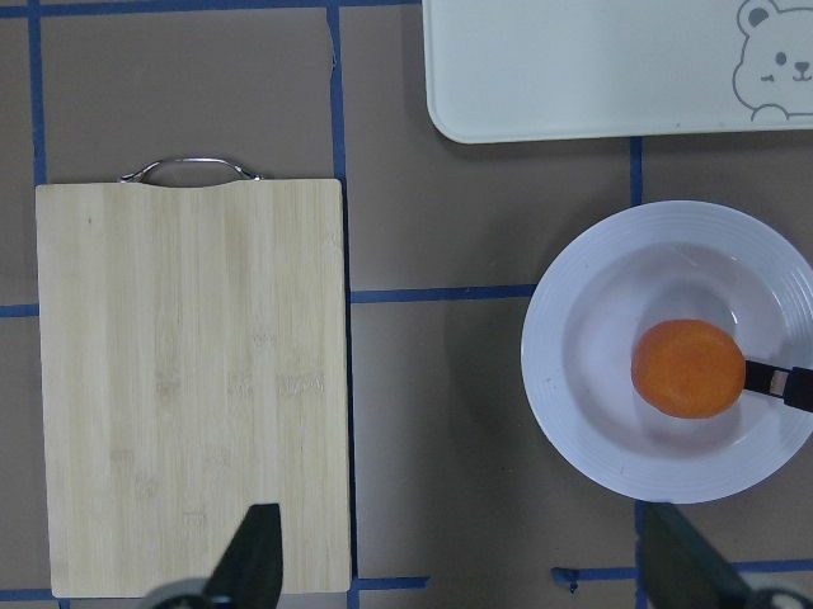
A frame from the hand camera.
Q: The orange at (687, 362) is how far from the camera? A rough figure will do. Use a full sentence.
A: The photo places the orange at (687, 362) at a depth of 42 cm.
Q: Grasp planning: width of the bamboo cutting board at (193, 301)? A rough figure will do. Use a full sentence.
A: The physical width of the bamboo cutting board at (193, 301) comes out to 24 cm.
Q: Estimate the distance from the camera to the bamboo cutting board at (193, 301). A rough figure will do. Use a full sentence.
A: From the lens, the bamboo cutting board at (193, 301) is about 47 cm away.
